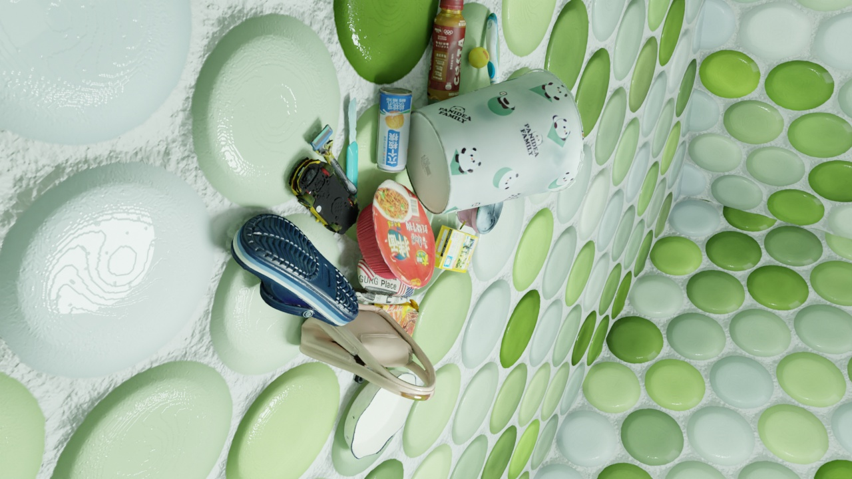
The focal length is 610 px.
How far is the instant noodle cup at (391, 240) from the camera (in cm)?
106.4
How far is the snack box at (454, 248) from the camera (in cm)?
131.1
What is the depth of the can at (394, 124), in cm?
102.4
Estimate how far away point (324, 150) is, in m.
0.943
